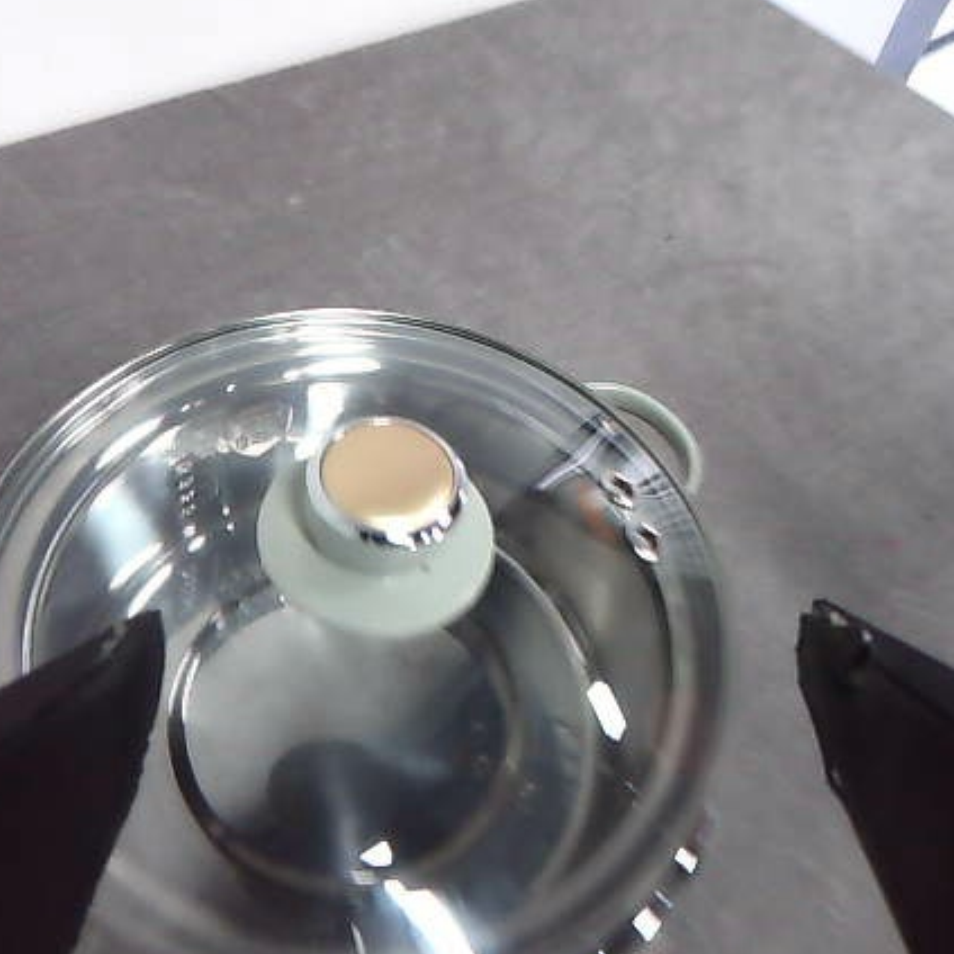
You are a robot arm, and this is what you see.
lateral correction for the lid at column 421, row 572: left
the lid distance along gripper axis (centimetres): 15.2
